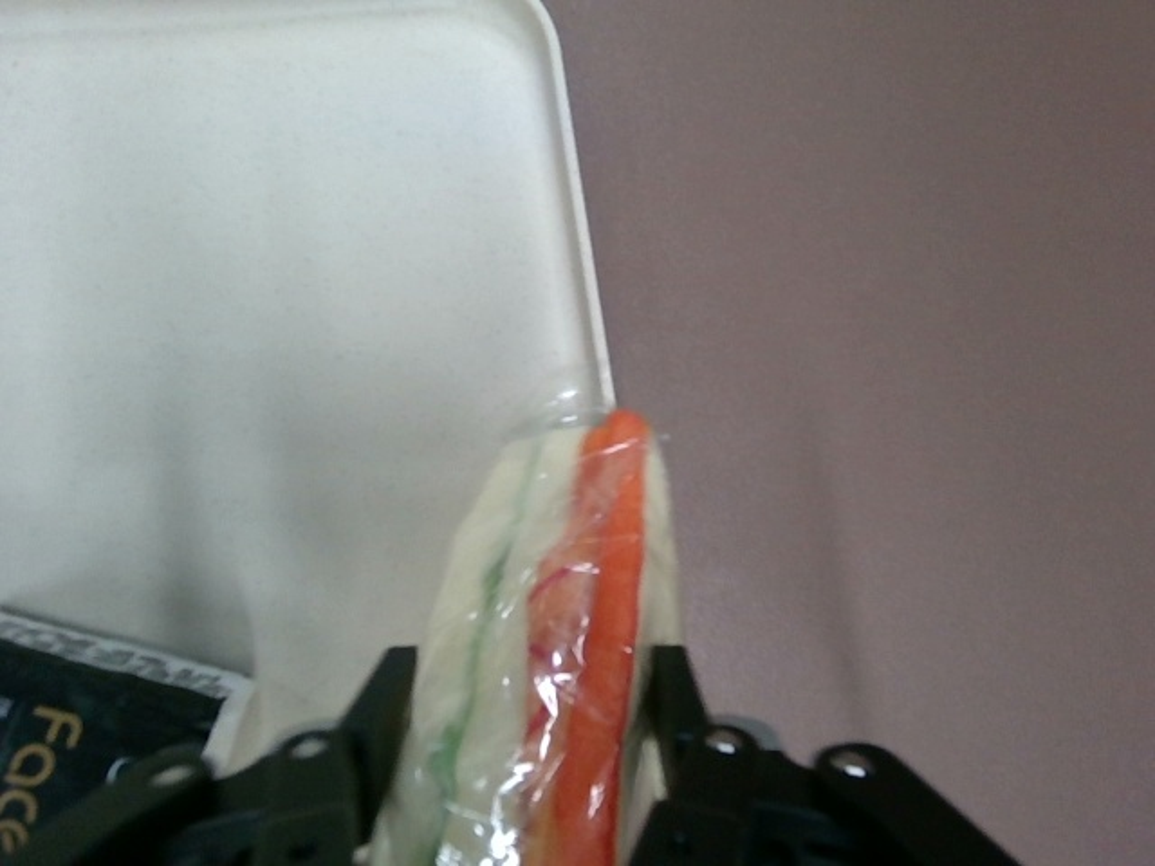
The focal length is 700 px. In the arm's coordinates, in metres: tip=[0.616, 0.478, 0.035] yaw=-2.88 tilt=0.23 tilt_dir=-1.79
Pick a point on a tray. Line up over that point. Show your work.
Tray: at (298, 287)
Spot straight below the gripper: (541, 672)
Offset right in the picture ≈ -0.067 m
Offset up in the picture ≈ 0.100 m
Picture right, in the arm's axes = (cos(yaw), sin(yaw)) = (cos(-2.88), sin(-2.88)) = (-0.966, -0.259)
Picture up, in the arm's axes = (-sin(yaw), cos(yaw)) = (0.259, -0.966)
Move = offset right * picture right + offset up * picture up = -0.067 * (-0.966, -0.259) + 0.100 * (0.259, -0.966) = (0.091, -0.079) m
Goal = tip + move = (0.616, 0.478) + (0.091, -0.079) = (0.707, 0.399) m
Distance to move = sqrt(0.091^2 + (-0.079)^2) = 0.121 m
Lined up before the move (within 0.02 m)? 0.121 >= 0.02, so no
